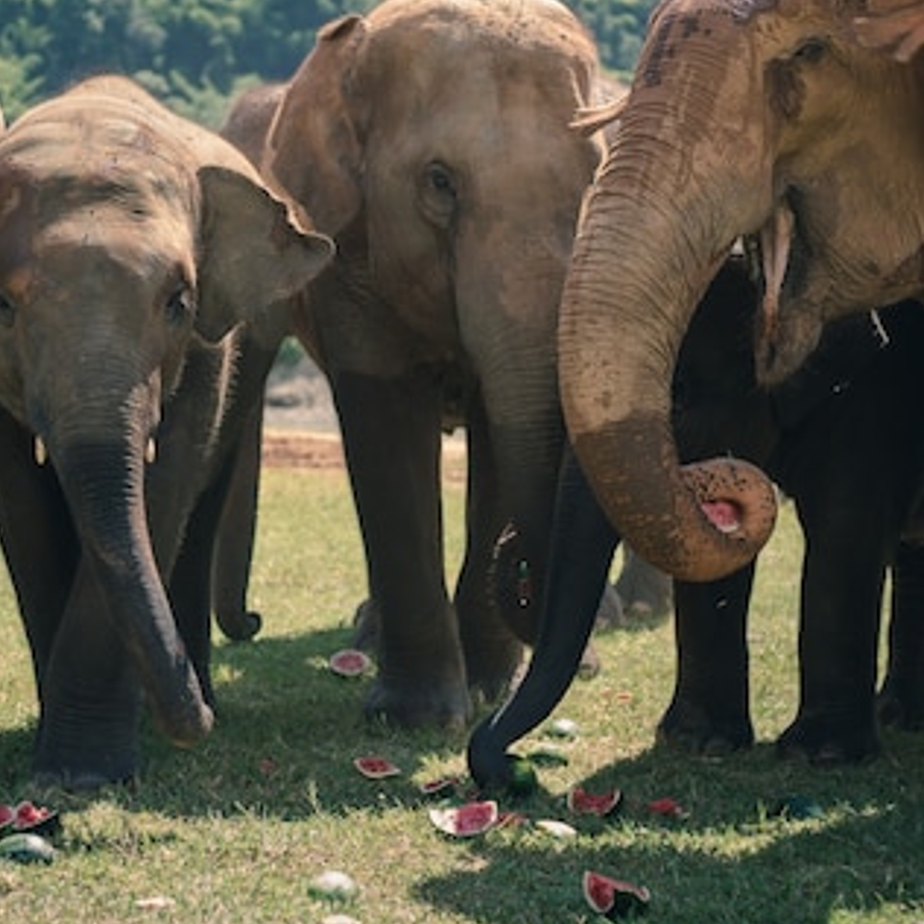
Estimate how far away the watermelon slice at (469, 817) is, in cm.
747.1
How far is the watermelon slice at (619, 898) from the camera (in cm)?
644.5
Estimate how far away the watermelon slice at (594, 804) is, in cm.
774.4
